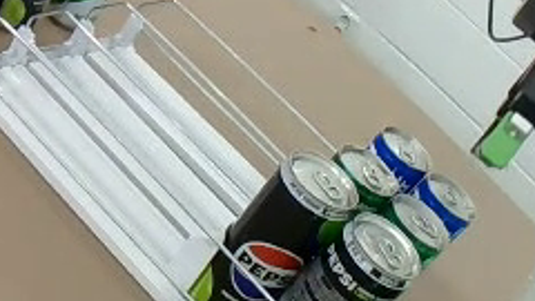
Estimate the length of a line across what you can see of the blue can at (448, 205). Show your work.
Real span ~ 4.9 cm
Endpoints: (422, 179), (466, 223)
Span in pixels = sqrt((466 - 422)**2 + (223 - 179)**2) = 62 px
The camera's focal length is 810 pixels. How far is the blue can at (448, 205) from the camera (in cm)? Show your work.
Distance = focal length * real span / span in pixels = 810 * 4.9 / 62 = 64.0 cm
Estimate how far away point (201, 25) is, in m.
0.91
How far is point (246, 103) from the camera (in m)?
0.85
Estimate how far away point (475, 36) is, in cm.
192.9
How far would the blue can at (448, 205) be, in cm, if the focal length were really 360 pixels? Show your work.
Distance = focal length * real span / span in pixels = 360 * 4.9 / 62 = 28.5 cm
